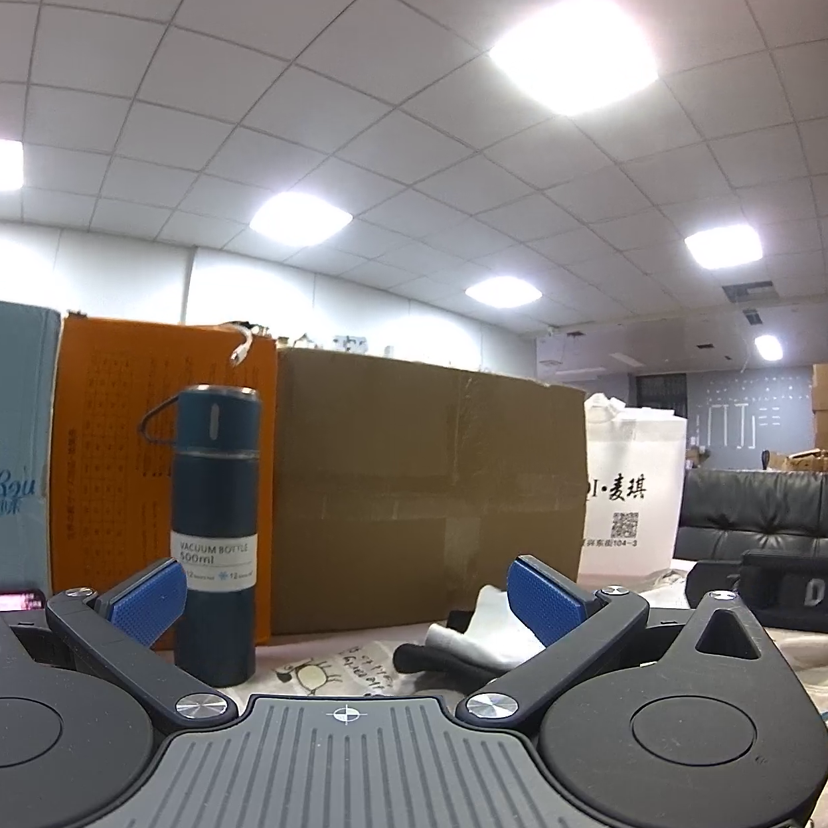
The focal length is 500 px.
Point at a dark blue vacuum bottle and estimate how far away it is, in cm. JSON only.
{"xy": [216, 437], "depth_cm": 33.3}
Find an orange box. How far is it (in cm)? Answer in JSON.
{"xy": [109, 479], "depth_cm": 36.2}
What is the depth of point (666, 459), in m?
0.64
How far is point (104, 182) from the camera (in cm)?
271.0
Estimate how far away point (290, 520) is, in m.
0.45
